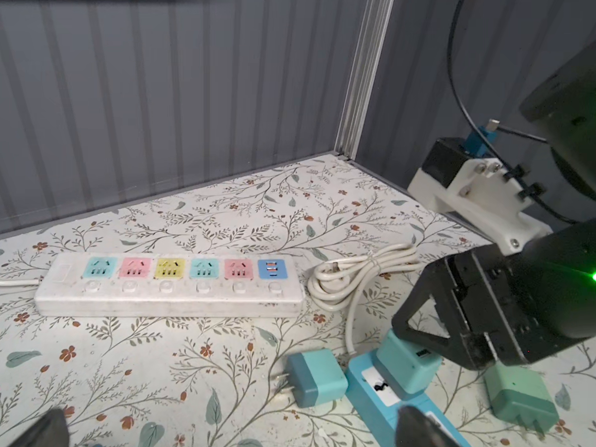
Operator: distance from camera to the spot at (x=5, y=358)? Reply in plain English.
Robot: The distance from the camera to the spot at (x=5, y=358) is 11.1 in.
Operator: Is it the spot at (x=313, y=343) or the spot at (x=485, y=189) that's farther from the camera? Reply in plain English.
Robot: Of the spot at (x=313, y=343) and the spot at (x=485, y=189), the one with the larger depth is the spot at (x=313, y=343).
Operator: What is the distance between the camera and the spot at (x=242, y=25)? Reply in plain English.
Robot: The camera's distance to the spot at (x=242, y=25) comes out to 22.1 in.
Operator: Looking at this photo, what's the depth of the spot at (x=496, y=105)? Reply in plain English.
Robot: The spot at (x=496, y=105) sits 24.6 in from the camera.
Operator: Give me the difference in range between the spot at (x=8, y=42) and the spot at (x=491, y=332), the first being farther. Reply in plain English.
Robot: Behind the spot at (x=491, y=332), at a greater camera distance, sits the spot at (x=8, y=42), by 5.3 in.
